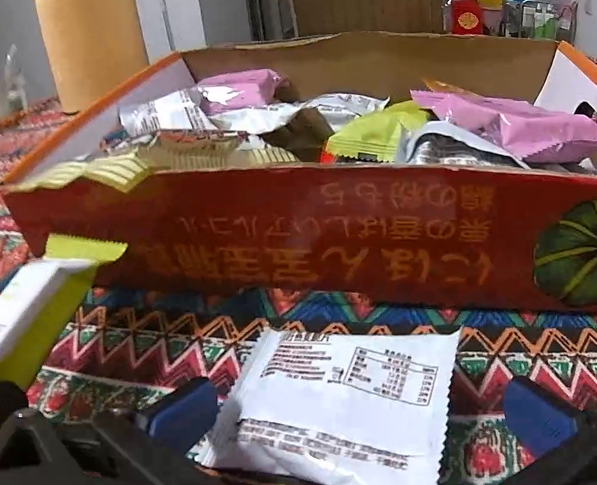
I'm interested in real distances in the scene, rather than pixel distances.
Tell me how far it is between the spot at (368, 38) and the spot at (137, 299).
Estimated: 10.0in.
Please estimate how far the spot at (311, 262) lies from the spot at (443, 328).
I'd say 2.4in.
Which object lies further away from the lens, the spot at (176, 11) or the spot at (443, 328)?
The farther one is the spot at (176, 11).
